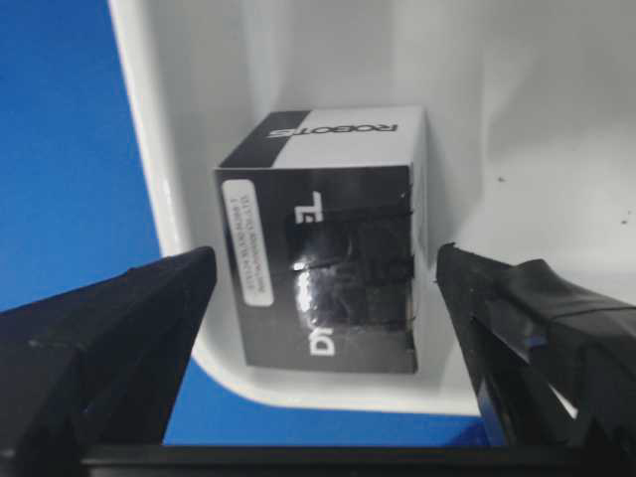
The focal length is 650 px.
please estimate depth for the spot at 493,150 -> 18.9 cm.
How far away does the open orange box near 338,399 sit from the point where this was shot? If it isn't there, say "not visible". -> not visible
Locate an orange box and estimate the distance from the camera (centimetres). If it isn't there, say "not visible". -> not visible
Estimate how far from the lens the spot at 80,165 is. -> 22.0 cm.
Depth to the box near 323,268, please. If it isn't there, say "not visible". -> 15.4 cm.
